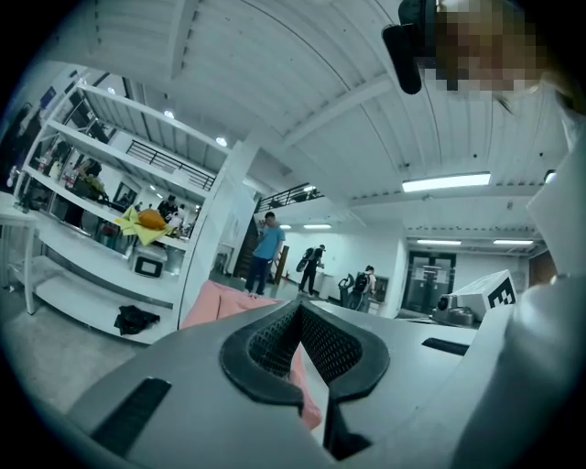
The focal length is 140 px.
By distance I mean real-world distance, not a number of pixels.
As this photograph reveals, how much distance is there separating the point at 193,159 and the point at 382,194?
3.103m

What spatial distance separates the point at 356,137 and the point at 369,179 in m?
0.919

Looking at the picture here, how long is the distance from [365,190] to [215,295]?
2.907m

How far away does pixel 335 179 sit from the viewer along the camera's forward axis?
2530 millimetres

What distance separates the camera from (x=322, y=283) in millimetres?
3757

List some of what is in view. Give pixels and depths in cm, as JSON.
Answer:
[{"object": "chair", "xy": [220, 307], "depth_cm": 70.0}]

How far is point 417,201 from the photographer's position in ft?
6.302

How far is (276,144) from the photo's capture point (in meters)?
1.825

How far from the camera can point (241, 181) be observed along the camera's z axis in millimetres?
1517

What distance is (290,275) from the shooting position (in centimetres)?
477.8

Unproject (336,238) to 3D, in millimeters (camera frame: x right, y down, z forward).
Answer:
(1227, 131, 4266)

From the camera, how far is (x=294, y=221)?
17.089ft

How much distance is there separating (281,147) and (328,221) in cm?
311.9

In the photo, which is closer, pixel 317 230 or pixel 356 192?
pixel 356 192

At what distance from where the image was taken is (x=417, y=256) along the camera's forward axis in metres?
4.197

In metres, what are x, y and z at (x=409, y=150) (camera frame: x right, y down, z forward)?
(1.468, -1.100, 1.352)

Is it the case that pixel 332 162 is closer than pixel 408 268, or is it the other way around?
pixel 332 162

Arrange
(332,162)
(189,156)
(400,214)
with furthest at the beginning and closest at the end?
(400,214) > (332,162) > (189,156)
